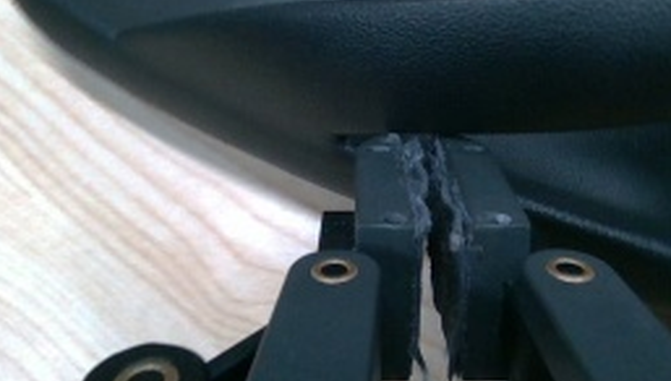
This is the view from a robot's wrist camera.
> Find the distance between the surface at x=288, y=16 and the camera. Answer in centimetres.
The camera is 8.7 cm from the surface at x=288, y=16.
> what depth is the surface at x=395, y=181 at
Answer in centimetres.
Somewhere near 8.3 cm.
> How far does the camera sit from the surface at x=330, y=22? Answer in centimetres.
About 8.4 cm from the camera.
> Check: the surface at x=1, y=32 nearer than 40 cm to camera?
yes
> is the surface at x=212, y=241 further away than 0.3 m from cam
no
